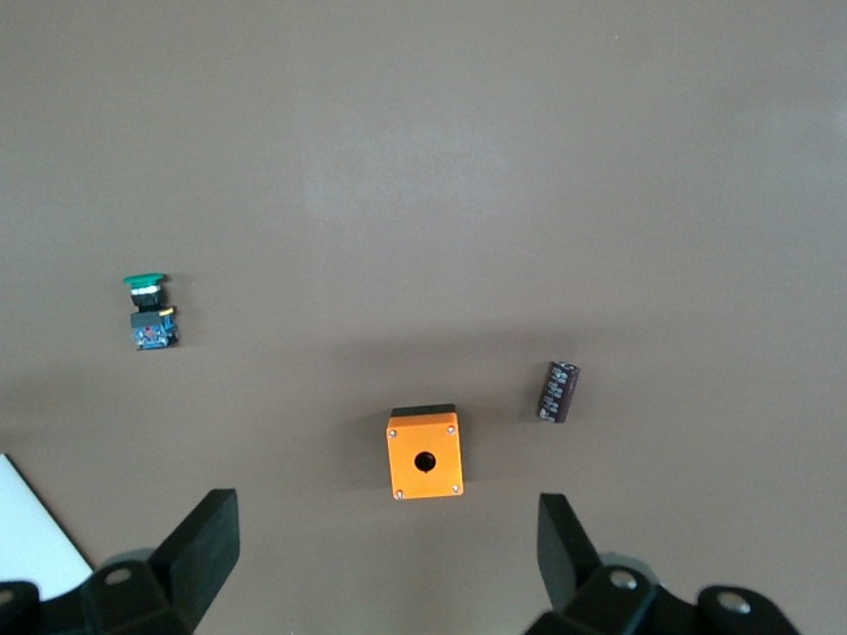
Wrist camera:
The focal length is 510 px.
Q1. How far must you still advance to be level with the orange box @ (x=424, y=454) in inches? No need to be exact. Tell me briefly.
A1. 14in or so.

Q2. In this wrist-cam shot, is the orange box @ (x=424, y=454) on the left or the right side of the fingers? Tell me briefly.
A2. Right, I think.

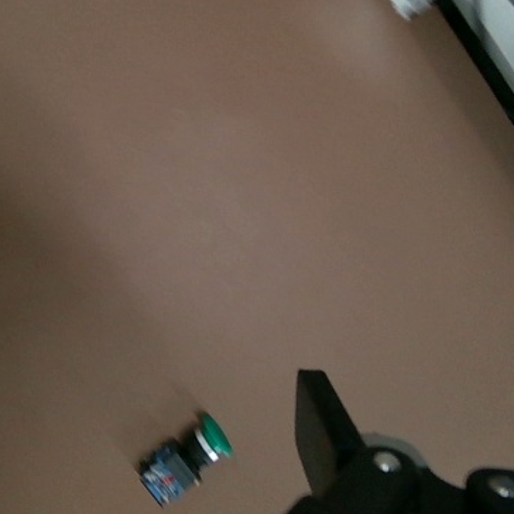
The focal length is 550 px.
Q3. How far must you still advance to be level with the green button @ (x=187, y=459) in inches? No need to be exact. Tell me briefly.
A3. 11in or so.

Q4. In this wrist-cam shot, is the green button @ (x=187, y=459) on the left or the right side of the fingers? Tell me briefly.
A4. Right, I think.

